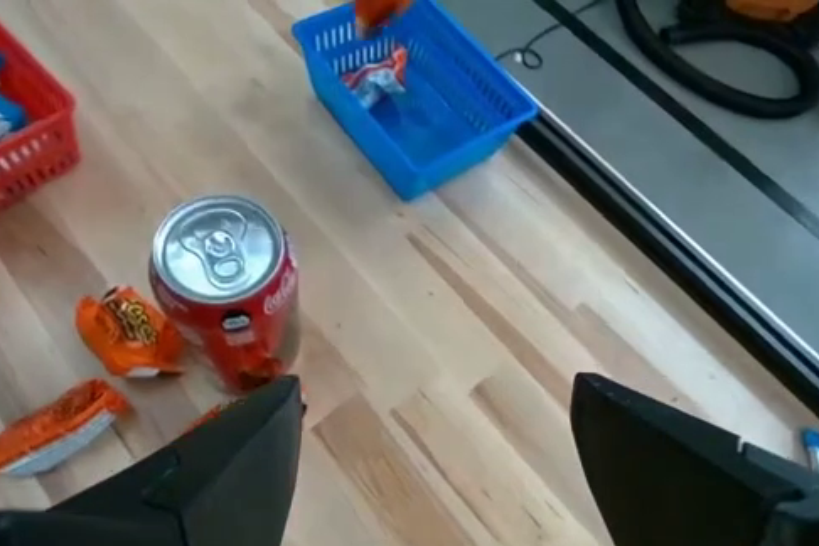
To line the gripper up with the upright drink can, it needs to move 3.2 inches to the left.
For the fingertips to be even with the upright drink can, the arm must advance 4.7 inches.
